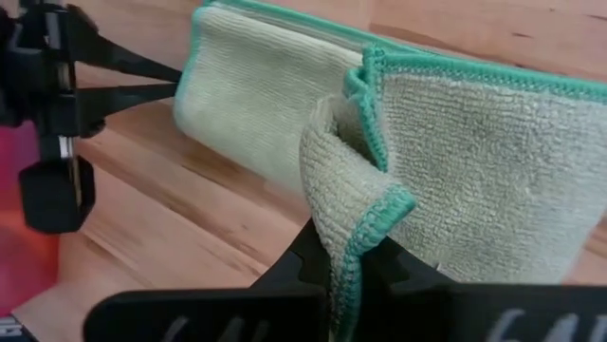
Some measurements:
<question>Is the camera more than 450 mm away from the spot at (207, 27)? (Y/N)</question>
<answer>N.</answer>
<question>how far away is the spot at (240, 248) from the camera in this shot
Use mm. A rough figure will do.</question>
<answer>Around 246 mm.</answer>
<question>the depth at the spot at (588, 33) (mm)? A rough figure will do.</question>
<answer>Around 136 mm.</answer>
